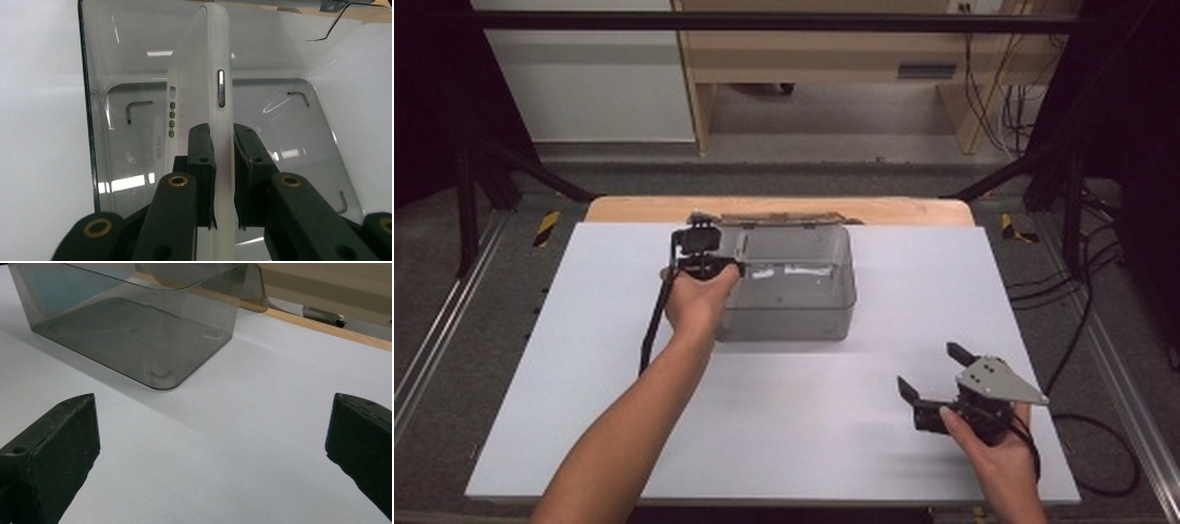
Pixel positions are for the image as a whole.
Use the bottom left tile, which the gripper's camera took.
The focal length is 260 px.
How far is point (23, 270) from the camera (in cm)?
26.6
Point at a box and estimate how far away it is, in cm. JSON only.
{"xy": [135, 321], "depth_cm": 21.9}
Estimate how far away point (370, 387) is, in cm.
28.4
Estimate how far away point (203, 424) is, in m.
0.223
